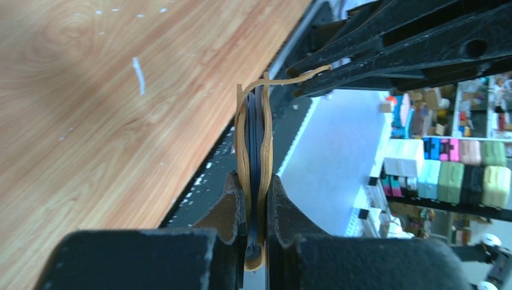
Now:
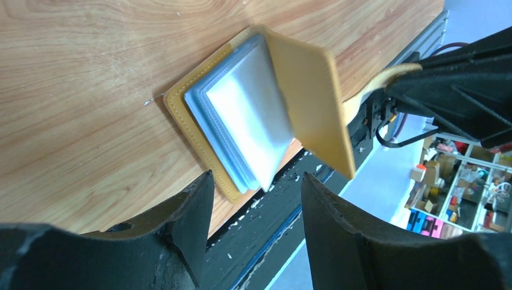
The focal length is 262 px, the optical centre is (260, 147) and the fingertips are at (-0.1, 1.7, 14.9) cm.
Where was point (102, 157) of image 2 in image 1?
[44, 184]
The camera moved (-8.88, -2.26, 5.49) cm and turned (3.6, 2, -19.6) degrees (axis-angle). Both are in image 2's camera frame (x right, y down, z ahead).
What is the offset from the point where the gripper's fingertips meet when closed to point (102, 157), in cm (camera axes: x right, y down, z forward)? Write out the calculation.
Same point in image 1: (44, 184)
Lens distortion: small
With the camera's turn undone = (44, 184) rotated by (-3.6, -2, 19.6) degrees = (25, 123)
Shift in x = 25 - 102 = -77 px
Pixels from centre = 25 - 260 = -235 px
Depth = (focal length * move right - pixels from centre * move ahead) / shift = (262 * (-8.88) - (-235) * 5.49) / (-77) = (-2326.56 - (-1290.15)) / (-77) = -1036.41 / (-77) = 13.5 cm
Right of the camera = (x - centre x) * depth / focal length = (102 - 260) * 13.5 / 262 = -8.1 cm
Down from the camera = (y - centre y) * depth / focal length = (157 - 147) * 13.5 / 262 = 0.5 cm
Offset = (right, down, depth) - fingertips = (-8.1, 0.5, 13.5) - (-0.1, 1.7, 14.9) = (-8.0, -1.2, -1.4) cm
Between the fingers? no
